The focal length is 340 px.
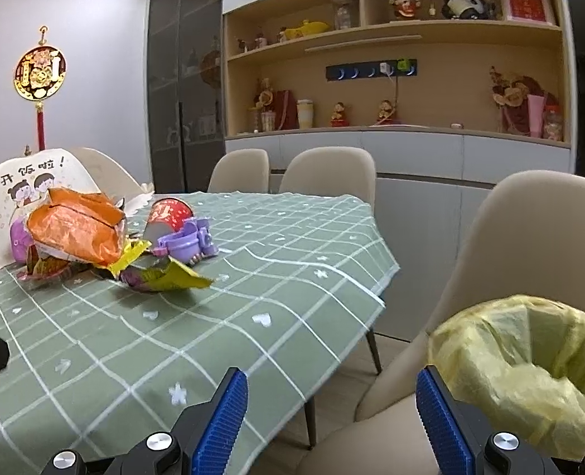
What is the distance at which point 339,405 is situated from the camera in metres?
1.173

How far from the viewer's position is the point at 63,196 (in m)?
0.425

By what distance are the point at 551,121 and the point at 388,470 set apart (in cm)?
132.1

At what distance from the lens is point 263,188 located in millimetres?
1480

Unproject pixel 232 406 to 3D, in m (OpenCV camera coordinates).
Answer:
(-0.020, 0.054, 0.101)

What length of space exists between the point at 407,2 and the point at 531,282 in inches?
51.65

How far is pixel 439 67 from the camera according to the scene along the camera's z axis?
135.8 centimetres

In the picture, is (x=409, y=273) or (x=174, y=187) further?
(x=174, y=187)

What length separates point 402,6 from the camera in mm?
1197

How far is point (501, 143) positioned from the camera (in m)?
1.068

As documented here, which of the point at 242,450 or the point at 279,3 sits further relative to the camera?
the point at 279,3

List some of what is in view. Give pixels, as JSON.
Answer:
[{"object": "yellow-lined bin", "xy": [554, 365]}]

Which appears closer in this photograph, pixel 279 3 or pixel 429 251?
pixel 429 251

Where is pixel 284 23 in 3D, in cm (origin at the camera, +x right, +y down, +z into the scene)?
(-8.2, -127.1, 175.6)

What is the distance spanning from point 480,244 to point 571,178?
0.225 m

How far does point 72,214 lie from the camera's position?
0.417 meters

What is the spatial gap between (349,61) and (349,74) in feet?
0.250

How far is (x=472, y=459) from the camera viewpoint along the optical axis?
59mm
